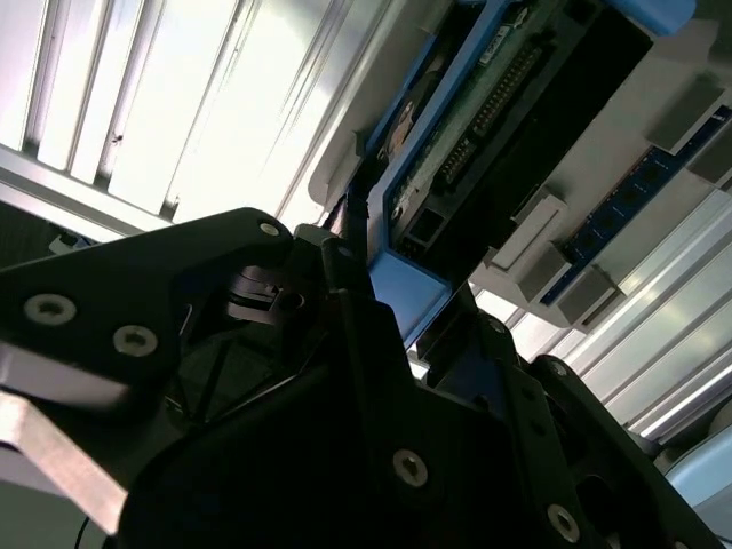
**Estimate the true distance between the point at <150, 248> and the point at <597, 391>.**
about 373mm

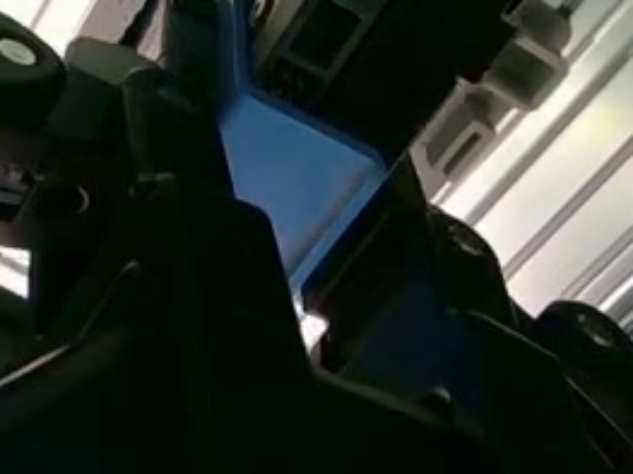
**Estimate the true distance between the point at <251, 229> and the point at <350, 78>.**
about 43mm

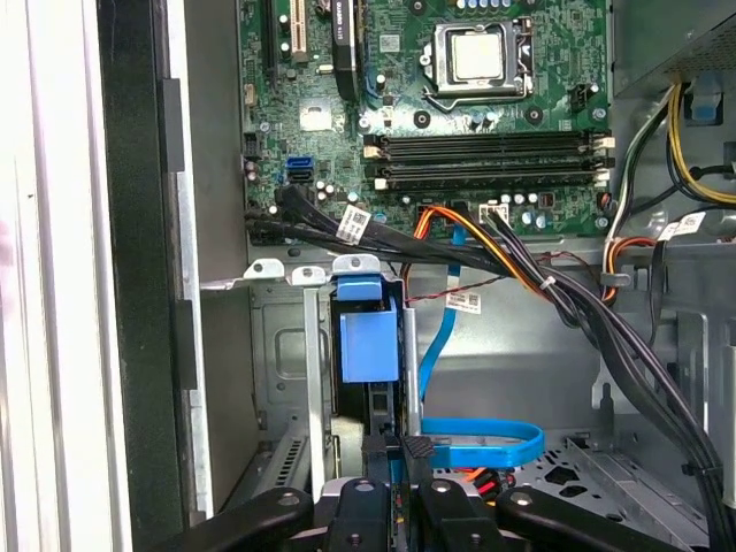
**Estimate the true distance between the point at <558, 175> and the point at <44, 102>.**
about 362mm

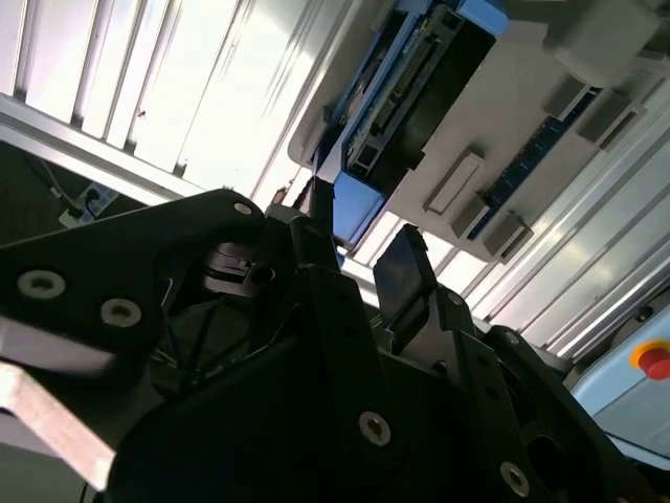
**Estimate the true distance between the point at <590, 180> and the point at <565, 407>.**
about 297mm

